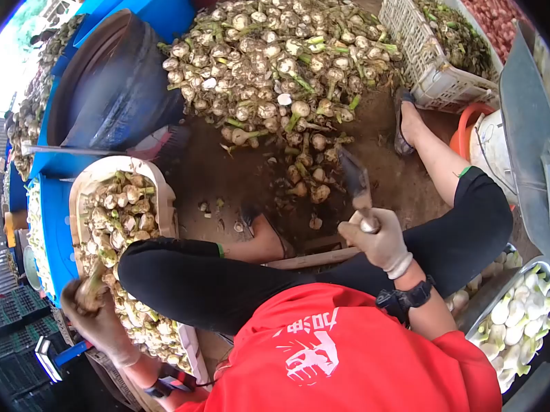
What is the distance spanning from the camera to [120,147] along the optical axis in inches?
22.40

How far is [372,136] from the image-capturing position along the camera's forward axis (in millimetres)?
621

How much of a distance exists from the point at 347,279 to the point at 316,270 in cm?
8.8

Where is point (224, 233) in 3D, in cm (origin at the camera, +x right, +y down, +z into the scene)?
(-18.0, 9.8, 74.0)

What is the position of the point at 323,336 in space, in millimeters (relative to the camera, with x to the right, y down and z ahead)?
(62, 162, 220)

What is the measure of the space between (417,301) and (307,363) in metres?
0.20

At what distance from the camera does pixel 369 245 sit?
0.27m

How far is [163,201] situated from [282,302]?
0.37 m

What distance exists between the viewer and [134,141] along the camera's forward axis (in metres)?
0.59

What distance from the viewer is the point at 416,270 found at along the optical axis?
0.26m

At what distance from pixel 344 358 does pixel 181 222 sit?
0.76 metres

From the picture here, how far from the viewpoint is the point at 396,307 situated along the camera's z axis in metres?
0.27

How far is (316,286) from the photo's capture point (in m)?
0.35

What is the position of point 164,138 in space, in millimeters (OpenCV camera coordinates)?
(-403, -249, 667)

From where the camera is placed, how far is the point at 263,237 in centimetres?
58.1

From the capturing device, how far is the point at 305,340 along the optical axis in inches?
8.67

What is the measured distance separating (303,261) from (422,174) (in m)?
0.51

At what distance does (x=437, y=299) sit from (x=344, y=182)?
0.47 metres
